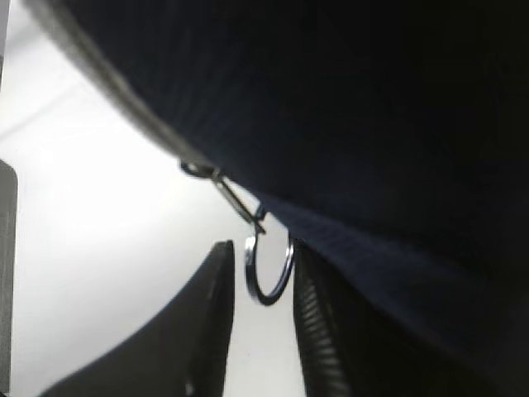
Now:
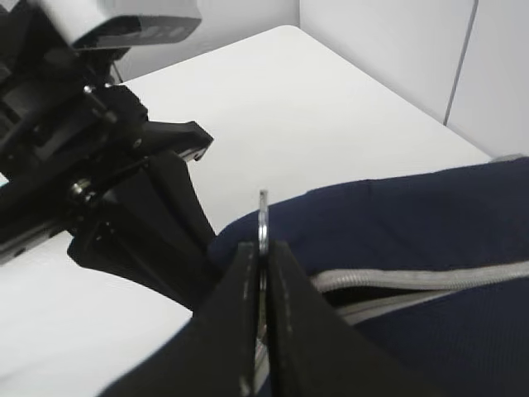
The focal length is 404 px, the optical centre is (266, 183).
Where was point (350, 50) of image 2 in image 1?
out of view
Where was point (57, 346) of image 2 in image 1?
[85, 130]
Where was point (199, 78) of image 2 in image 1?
out of view
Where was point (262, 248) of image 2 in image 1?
on the gripper
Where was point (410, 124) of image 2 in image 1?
out of view
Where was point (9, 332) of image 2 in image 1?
[35, 125]
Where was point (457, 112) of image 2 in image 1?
out of view
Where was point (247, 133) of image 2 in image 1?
out of view
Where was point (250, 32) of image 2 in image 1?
out of view
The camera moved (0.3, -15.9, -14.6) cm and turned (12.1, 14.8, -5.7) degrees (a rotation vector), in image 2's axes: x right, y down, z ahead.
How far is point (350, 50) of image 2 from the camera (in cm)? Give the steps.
In image 1: out of view, so can't triangulate
Estimated depth ≈ 73.5 cm
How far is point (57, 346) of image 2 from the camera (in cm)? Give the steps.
In image 1: (85, 130)
Lens distortion: small
Without the rotation = (85, 130) rotated by (-12.1, -14.8, 5.7) degrees = (-54, 188)
Shift in y = 188 - 346 = -158 px
Pixels from centre = 188 - 183 = 5 px
Depth = (focal length × move down - pixels from centre × move ahead) / shift = (404 × (-15.9) - 5 × (-14.6)) / (-158) = (-6423.6 - (-73)) / (-158) = -6350.6 / (-158) = 40.2 cm
